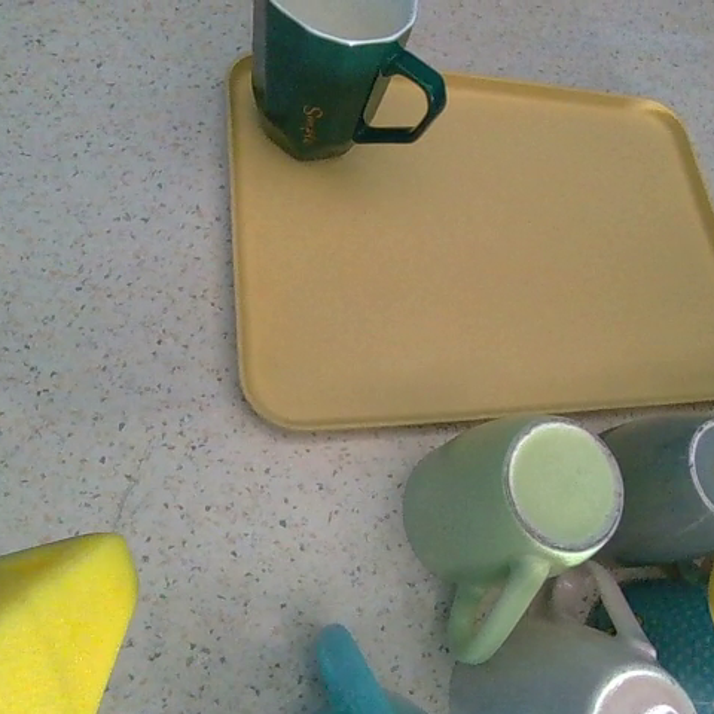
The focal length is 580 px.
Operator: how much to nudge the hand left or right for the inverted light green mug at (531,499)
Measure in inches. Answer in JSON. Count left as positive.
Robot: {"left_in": -1.8}
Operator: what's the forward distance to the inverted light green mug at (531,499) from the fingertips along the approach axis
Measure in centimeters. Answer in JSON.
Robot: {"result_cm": 11.7}
